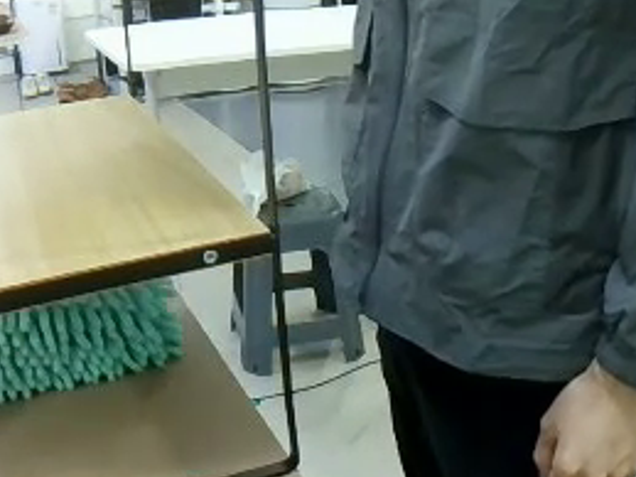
Let me check the distance from the surface at (536, 345) to the surface at (413, 25). Measure in inches. Answer in a sentence. It comes to 10.4 inches.
For this image, is the camera closer to the surface at (308, 60) or not, when compared with the surface at (408, 178)? (Y/N) N.
Give me the range from the camera to the surface at (448, 318). Measure in inches. Tell me briefly. About 27.3 inches from the camera.
Estimate depth: the surface at (573, 338). Measure in inches. Answer in a sentence. I'd say 25.5 inches.
Can you tell how far the surface at (104, 249) is from the camera? Measure in inches. Tell me briefly. Approximately 18.6 inches.
